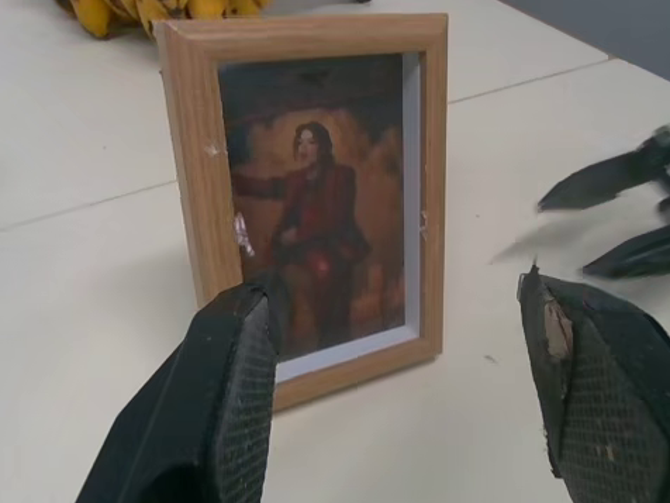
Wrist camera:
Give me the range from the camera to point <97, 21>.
approx. 507 millimetres
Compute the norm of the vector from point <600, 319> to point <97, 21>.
approx. 546 millimetres
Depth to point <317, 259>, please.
approx. 231 millimetres
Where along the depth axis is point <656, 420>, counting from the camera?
approx. 60 millimetres
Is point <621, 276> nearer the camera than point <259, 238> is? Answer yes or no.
no
